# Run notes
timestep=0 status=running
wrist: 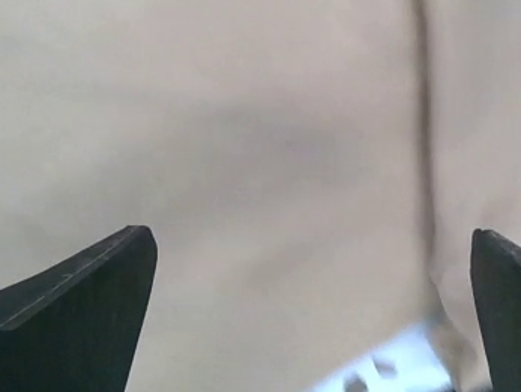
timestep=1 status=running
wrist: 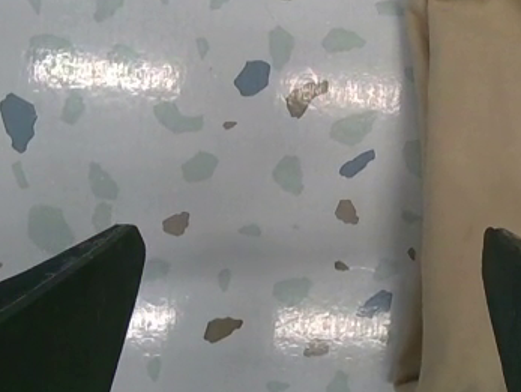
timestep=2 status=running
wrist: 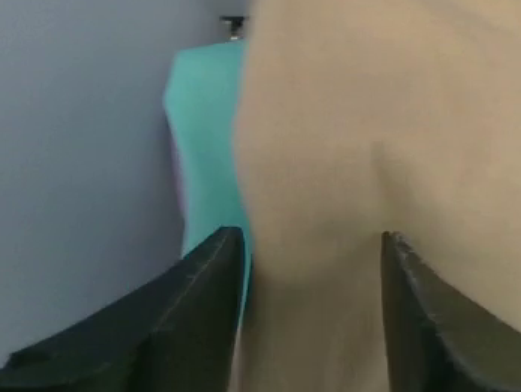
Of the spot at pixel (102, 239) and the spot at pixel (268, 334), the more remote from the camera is the spot at pixel (102, 239).
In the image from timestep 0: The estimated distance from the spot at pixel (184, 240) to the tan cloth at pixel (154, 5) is 0.102 metres.
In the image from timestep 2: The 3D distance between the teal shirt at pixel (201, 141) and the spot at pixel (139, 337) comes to 0.174 metres.
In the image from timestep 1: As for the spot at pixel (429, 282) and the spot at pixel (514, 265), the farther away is the spot at pixel (429, 282).
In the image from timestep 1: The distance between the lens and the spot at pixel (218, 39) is 0.229 metres.
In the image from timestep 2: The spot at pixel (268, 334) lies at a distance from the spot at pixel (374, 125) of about 0.065 metres.
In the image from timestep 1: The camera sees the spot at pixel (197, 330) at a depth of 0.238 metres.
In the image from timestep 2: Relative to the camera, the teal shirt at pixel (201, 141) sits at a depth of 0.252 metres.
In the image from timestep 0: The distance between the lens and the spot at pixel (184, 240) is 0.269 metres.
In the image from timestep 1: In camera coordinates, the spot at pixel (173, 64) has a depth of 0.230 metres.
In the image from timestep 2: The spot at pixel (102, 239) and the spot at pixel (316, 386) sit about 0.133 metres from each other.
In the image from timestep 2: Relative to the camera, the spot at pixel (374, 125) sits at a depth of 0.168 metres.
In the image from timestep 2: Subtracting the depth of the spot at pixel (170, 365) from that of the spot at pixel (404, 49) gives 0.092 metres.
